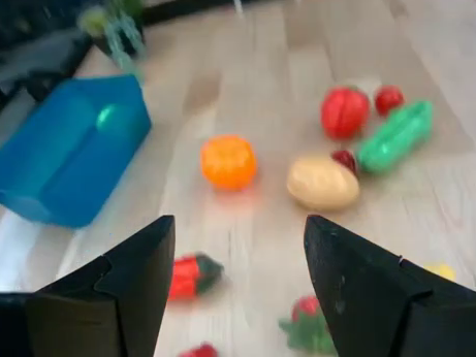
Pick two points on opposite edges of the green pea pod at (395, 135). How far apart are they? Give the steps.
True span ≈ 3.0 cm
Edges: (385, 123), (409, 151)
Span in the image = √((409 - 385)² + (151 - 123)²) = 37 px
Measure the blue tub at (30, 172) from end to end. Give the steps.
True span ≈ 18.6 cm
Edges: (18, 212), (138, 86)
Span in the image = √((138 - 18)² + (212 - 86)²) = 174 px
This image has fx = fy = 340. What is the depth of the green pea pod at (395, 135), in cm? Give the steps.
Distance = focal length · true span / span in the image = 340 · 3.0 / 37 = 27.6 cm
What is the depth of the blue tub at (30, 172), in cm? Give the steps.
Distance = focal length · true span / span in the image = 340 · 18.6 / 174 = 36.3 cm
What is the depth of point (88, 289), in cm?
6.1
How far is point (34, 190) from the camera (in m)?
0.41
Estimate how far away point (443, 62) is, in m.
0.35
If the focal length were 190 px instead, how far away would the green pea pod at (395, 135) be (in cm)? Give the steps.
Distance = focal length · true span / span in the image = 190 · 3.0 / 37 = 15.4 cm
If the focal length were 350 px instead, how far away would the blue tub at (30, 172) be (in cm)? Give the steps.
Distance = focal length · true span / span in the image = 350 · 18.6 / 174 = 37.4 cm
